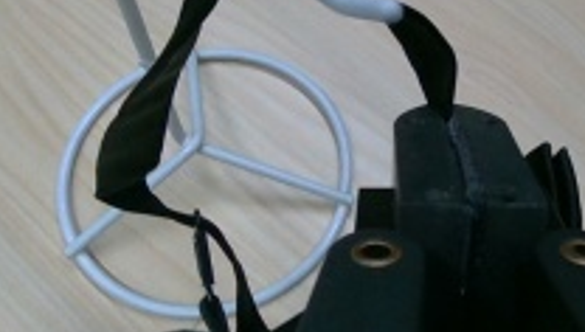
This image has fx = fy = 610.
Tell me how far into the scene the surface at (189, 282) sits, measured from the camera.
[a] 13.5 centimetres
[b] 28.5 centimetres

[b]

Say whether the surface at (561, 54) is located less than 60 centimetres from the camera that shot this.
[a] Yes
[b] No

[a]

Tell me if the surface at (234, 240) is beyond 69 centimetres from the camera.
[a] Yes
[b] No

[b]

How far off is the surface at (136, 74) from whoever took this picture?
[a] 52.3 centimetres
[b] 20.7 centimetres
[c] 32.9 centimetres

[c]

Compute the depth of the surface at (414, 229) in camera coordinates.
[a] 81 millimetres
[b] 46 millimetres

[a]

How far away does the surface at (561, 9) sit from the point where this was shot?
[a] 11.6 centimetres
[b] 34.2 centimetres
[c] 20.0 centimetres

[b]

